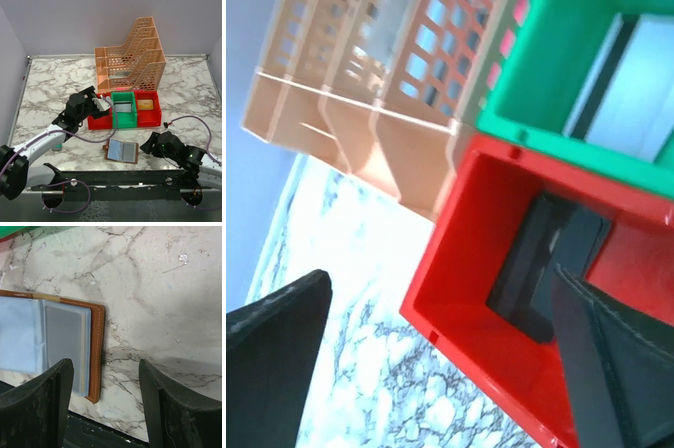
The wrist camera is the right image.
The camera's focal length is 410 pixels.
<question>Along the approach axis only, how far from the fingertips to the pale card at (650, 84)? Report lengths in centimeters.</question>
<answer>13.8cm</answer>
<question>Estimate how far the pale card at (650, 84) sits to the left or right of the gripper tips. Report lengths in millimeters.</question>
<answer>122mm to the right</answer>
